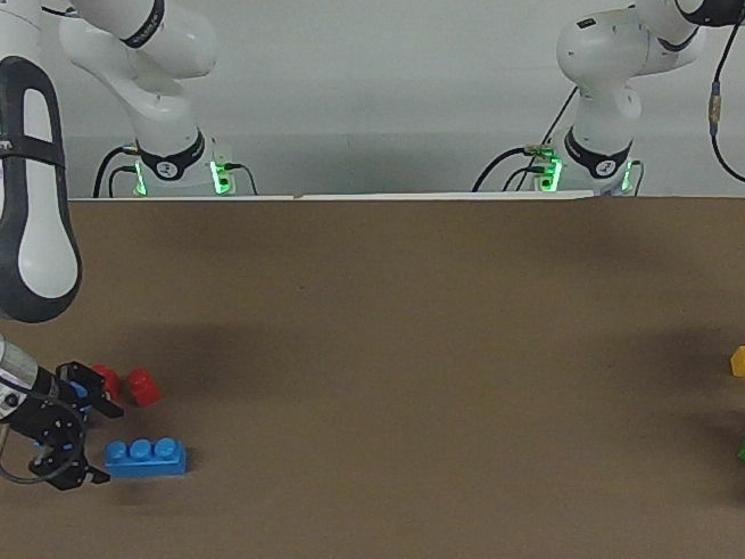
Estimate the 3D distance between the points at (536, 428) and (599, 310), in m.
0.24
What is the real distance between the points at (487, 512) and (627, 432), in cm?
23.9
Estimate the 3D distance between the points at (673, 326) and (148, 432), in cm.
80.2
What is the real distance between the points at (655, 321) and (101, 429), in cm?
84.0
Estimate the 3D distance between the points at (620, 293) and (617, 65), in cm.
36.7
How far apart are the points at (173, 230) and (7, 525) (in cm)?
53.6
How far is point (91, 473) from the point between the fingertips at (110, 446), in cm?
5.8
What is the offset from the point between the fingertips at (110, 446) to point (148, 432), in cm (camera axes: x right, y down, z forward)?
2.4, -0.9, 6.9
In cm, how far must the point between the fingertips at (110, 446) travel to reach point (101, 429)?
8.0
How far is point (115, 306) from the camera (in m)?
1.09
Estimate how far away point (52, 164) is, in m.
0.69
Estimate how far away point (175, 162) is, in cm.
127.7
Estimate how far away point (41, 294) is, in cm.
66.5
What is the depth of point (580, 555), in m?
0.88
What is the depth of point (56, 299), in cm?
68.0
